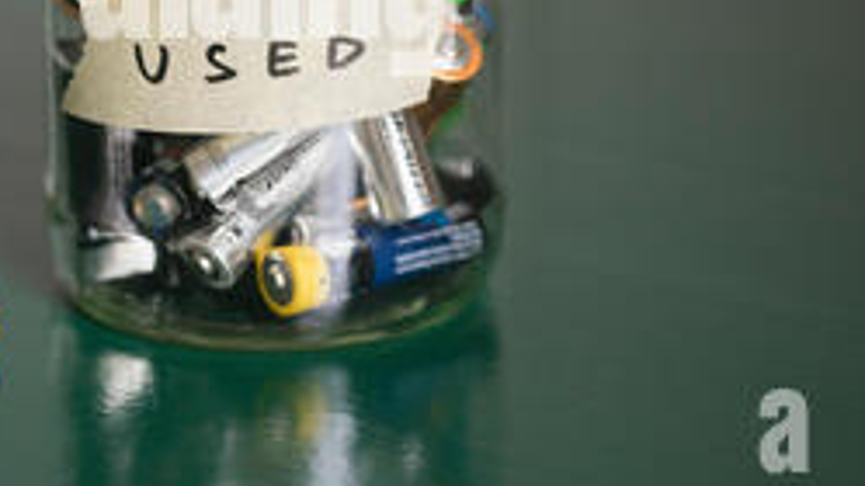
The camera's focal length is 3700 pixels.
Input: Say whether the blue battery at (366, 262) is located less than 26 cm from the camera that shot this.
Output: No.
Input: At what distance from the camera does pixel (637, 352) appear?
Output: ~64.8 cm.
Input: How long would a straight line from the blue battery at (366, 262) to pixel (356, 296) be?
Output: ~0.7 cm.
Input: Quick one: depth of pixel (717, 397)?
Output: ~63.0 cm.
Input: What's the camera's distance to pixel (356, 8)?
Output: ~63.3 cm.
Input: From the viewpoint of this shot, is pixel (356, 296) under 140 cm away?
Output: Yes.
